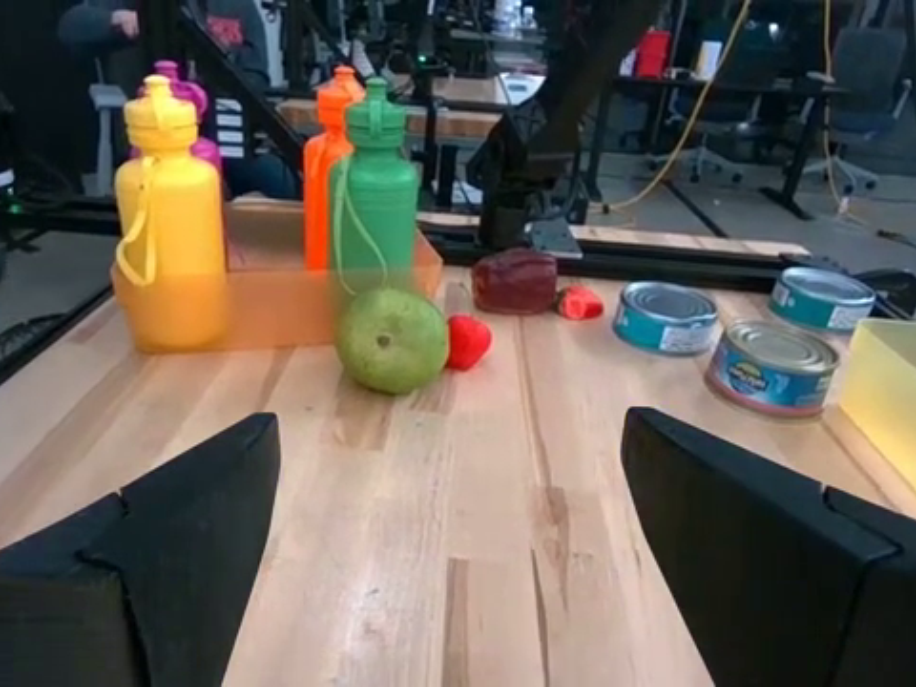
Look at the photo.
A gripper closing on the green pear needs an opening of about 8 centimetres.
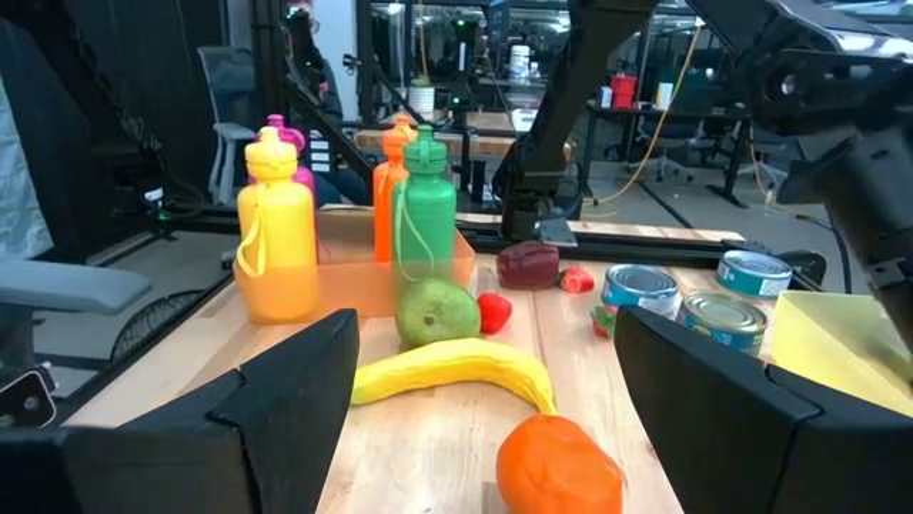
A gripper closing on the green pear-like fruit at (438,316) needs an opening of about 8 centimetres.
